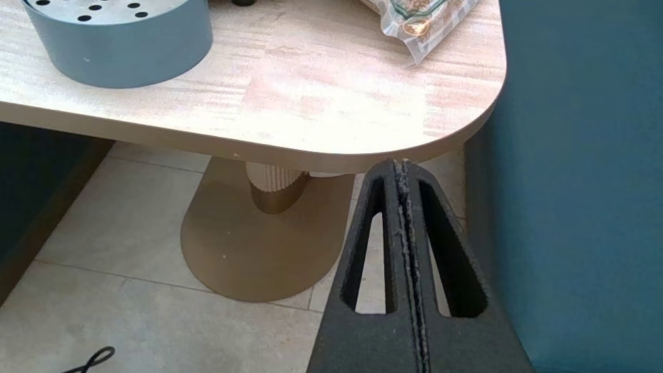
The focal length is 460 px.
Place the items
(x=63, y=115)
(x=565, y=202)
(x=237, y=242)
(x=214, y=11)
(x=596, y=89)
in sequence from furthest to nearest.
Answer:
(x=237, y=242) → (x=596, y=89) → (x=565, y=202) → (x=214, y=11) → (x=63, y=115)

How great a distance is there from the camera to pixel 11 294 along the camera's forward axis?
101.0cm

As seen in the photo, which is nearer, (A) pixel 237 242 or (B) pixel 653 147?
(B) pixel 653 147

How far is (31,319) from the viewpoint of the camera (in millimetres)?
984

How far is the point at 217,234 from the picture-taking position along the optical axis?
3.671ft

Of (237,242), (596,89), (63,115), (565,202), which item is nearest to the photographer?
(63,115)

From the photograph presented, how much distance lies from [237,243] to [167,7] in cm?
83.1

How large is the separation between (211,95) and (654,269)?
2.256 ft

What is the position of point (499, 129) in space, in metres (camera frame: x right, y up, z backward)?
(0.322, 0.110, -0.873)

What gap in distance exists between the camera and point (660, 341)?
599 millimetres

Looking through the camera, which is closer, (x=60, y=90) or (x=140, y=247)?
(x=60, y=90)

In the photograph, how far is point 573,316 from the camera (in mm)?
615

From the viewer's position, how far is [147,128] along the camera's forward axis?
318mm

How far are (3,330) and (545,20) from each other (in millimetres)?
1370

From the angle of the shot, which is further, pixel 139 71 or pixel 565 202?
pixel 565 202

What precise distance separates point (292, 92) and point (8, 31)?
22.4cm

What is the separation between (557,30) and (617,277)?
656 millimetres

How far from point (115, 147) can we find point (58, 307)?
459 millimetres

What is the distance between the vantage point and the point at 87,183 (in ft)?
3.934

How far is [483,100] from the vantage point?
0.360m

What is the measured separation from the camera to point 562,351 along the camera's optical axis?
0.592m

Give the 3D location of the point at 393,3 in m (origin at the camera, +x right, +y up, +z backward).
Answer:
(0.051, 0.149, -0.378)

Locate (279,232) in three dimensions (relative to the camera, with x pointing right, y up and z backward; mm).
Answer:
(-122, -108, -1125)
